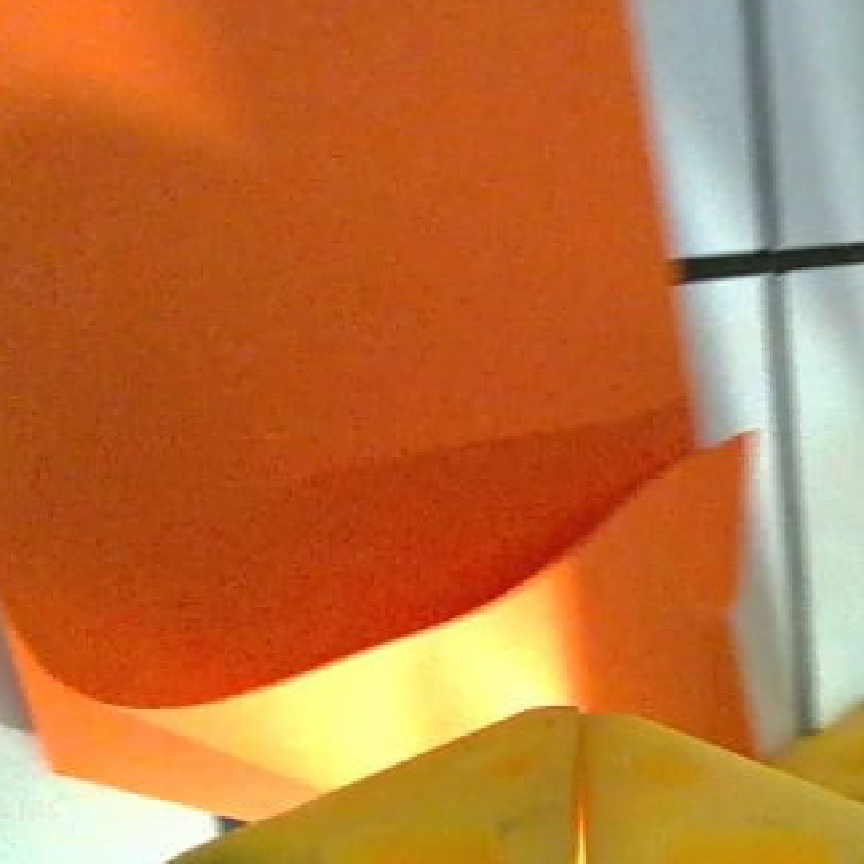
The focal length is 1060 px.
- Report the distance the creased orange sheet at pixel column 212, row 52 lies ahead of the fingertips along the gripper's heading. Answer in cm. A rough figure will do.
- 5 cm
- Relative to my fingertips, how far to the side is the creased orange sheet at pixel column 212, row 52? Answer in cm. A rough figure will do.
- 4 cm left
